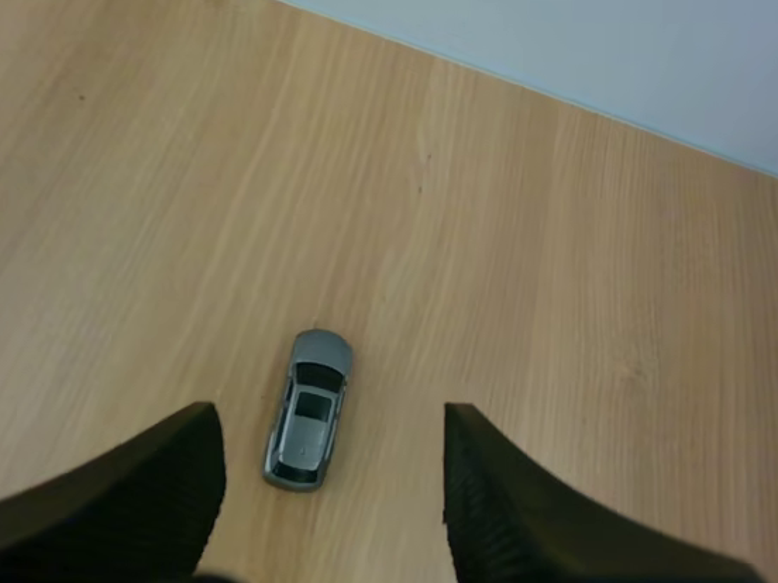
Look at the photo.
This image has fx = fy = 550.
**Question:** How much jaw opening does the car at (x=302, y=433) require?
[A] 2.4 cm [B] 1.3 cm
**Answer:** [A] 2.4 cm

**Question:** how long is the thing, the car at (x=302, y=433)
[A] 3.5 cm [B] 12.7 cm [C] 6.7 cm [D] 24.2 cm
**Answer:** [C] 6.7 cm

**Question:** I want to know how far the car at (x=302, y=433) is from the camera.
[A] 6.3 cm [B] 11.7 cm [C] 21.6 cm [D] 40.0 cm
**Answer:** [C] 21.6 cm

